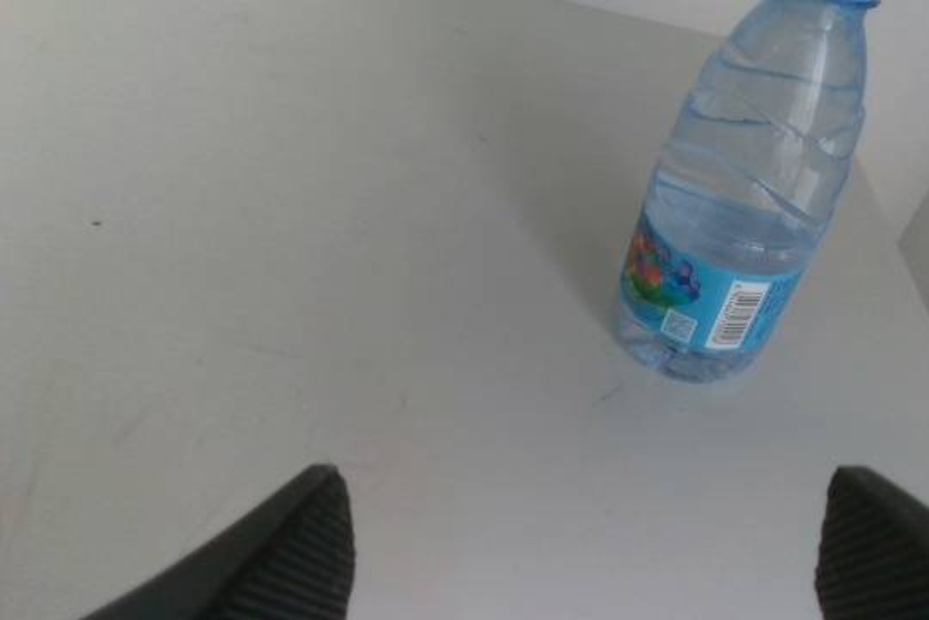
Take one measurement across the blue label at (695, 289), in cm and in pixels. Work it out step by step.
Physical span ~ 5.9 cm
Opposite edges: (625, 264), (776, 319)
Span in pixels = sqrt((776 - 625)**2 + (319 - 264)**2) = 161 px
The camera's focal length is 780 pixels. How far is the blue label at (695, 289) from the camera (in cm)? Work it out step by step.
Distance = focal length * physical span / span in pixels = 780 * 5.9 / 161 = 28.6 cm
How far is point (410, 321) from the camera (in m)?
0.304
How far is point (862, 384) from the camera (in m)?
0.332
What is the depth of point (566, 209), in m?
0.381
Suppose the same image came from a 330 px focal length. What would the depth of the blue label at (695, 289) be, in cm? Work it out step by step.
Distance = focal length * physical span / span in pixels = 330 * 5.9 / 161 = 12.1 cm
